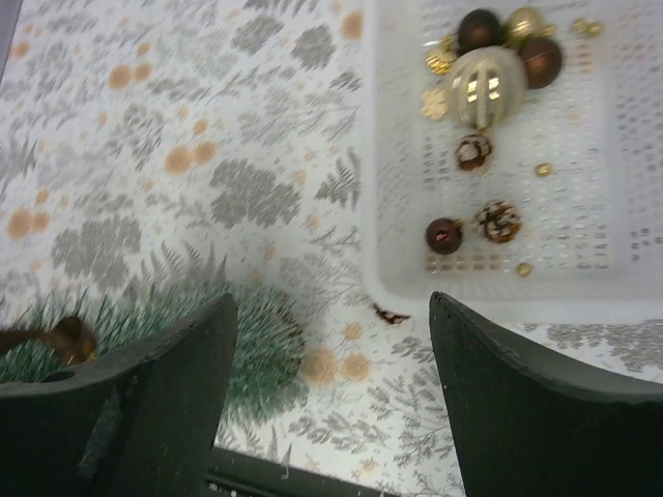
[request] How far does the white basket at (x=487, y=282) lie from the point of view of this shot? No need to be exact.
[reply] ~0.40m
[request] Do you think the large gold-white bauble at (x=479, y=88) or pixel (x=263, y=208) is closer to the camera?
[reply] the large gold-white bauble at (x=479, y=88)
[request] what is distance of pixel (x=447, y=382) to the camera
No need to be exact.
[reply] ~0.13m
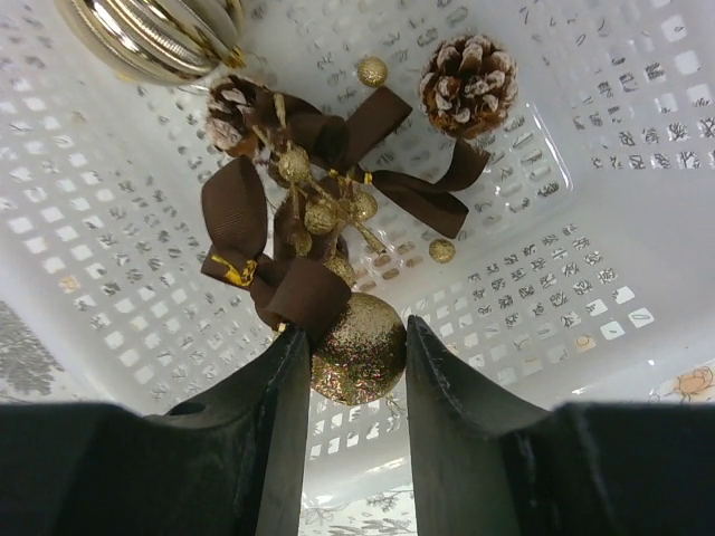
[request] How far does the frosted pine cone at (x=469, y=84) lie from the point of view of this shot? No need to be exact.
[reply] ~0.18m
[request] Do you think pixel (x=155, y=296) or the gold glitter bauble at (x=358, y=357) is closer to the camera?
[reply] the gold glitter bauble at (x=358, y=357)
[request] what is distance of pixel (x=125, y=295) to the camera
No need to be exact.
[reply] ~0.21m
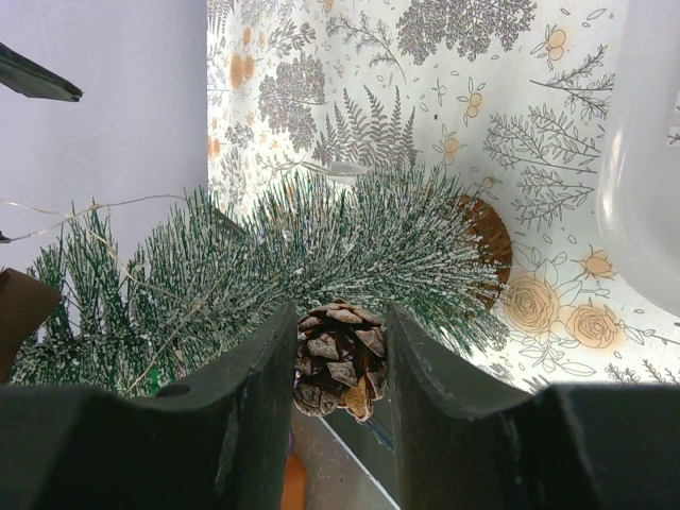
[request] How far does the pine cone at (x=338, y=367) lie from the point of view of this shot? No need to be exact.
[reply] ~0.13m
[request] Do you think pixel (x=305, y=235) or pixel (x=381, y=354) is closer to the camera?
[reply] pixel (x=381, y=354)
[request] what is distance of pixel (x=134, y=316) to the camera
No need to be exact.
[reply] ~0.20m
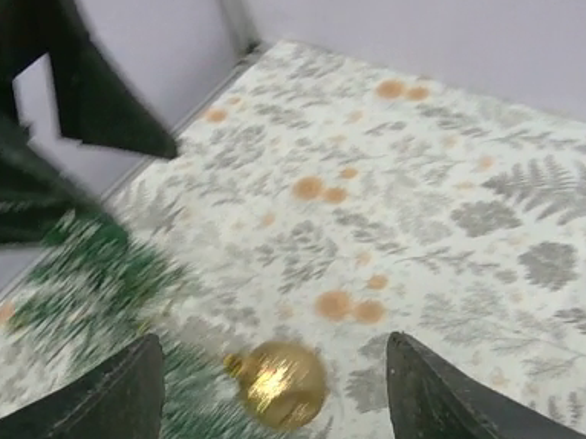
[request] How far does the bauble at (x=276, y=383) lie from the point of view of this shot? No need to be exact.
[reply] ~0.23m
[request] Do you think pixel (x=248, y=211) or pixel (x=127, y=256) is closer to the camera?
[reply] pixel (x=127, y=256)
[request] what is distance of pixel (x=282, y=273) to the camera
No need to be exact.
[reply] ~0.70m
